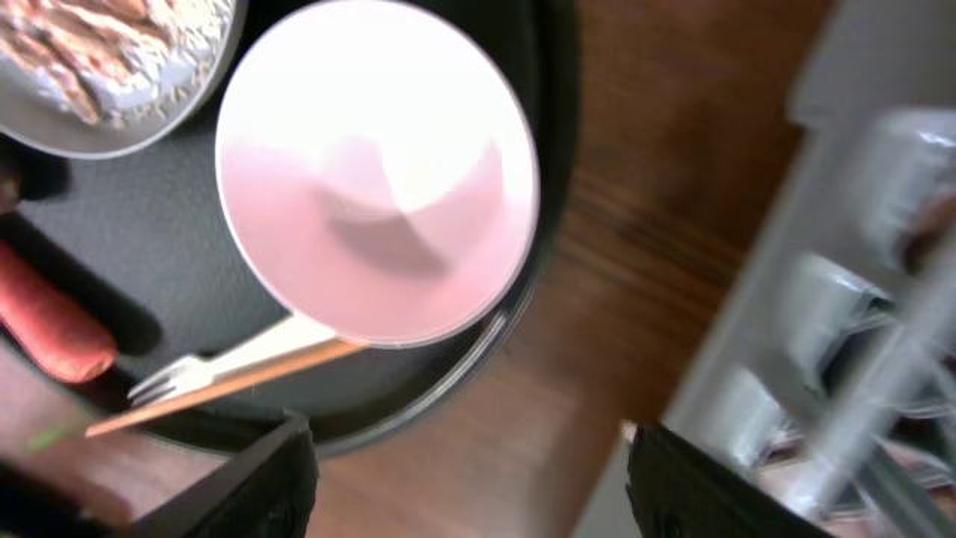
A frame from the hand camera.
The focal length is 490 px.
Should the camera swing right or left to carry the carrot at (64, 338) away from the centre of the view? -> right
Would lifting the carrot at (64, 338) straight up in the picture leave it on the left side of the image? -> yes
